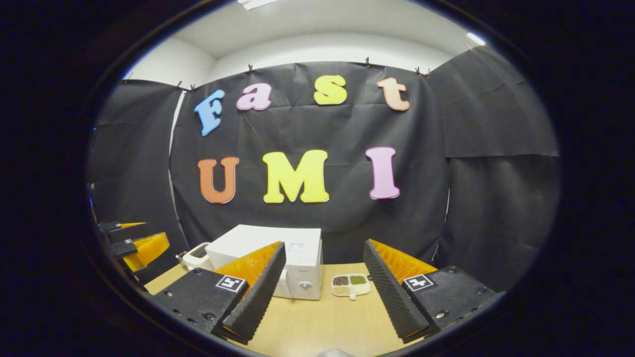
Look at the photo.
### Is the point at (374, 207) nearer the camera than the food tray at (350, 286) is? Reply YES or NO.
NO

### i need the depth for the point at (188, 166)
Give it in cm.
82 centimeters

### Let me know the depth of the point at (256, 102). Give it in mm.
796 millimeters

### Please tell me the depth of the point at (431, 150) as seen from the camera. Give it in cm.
76 centimeters

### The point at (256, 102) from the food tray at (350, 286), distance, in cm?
119 centimeters

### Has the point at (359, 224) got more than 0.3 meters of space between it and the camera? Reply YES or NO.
YES

